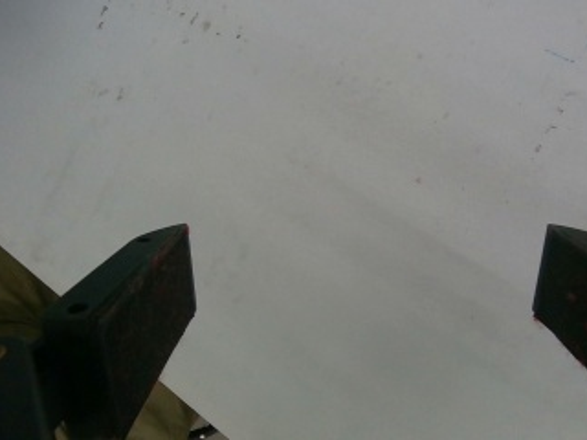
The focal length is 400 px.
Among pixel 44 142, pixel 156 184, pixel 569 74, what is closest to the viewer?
pixel 569 74

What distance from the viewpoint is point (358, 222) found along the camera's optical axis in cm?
23.6

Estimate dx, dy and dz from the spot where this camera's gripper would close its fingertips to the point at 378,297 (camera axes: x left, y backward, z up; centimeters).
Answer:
(-3.1, -11.6, -3.9)

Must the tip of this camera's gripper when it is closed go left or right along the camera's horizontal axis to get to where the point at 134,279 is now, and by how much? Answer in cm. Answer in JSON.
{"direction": "left", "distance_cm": 4.6}

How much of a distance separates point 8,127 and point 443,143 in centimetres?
32.8

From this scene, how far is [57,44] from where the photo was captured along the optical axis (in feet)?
1.067

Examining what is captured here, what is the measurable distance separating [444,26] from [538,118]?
79 mm

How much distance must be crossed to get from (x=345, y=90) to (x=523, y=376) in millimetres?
193

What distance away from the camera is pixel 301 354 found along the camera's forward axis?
236 millimetres

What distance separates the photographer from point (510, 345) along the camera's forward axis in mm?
203

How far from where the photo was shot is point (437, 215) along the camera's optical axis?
223mm

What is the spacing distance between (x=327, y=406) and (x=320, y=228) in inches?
4.06

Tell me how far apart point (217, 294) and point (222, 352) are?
36 millimetres

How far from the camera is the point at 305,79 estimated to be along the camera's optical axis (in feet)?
0.848

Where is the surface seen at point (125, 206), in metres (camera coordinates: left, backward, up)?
(0.116, -0.287, 0.010)

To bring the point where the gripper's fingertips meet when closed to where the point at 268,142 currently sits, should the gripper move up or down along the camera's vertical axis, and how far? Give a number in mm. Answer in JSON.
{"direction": "up", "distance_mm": 57}

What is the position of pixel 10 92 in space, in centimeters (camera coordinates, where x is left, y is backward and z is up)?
(22.4, -33.4, 10.1)

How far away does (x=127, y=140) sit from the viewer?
29.4 centimetres

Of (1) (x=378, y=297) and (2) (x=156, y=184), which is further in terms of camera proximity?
(2) (x=156, y=184)

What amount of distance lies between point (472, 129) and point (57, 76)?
307 millimetres

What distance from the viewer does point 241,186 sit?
0.861 ft

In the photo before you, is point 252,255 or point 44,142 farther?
point 44,142

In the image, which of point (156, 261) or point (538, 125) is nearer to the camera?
point (156, 261)

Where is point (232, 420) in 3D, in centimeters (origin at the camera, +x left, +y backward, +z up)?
(3.7, -24.4, -12.2)

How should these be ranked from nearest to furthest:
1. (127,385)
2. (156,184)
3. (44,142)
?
1. (127,385)
2. (156,184)
3. (44,142)

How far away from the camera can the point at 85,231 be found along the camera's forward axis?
11.60 inches

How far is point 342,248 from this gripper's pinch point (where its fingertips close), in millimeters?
127
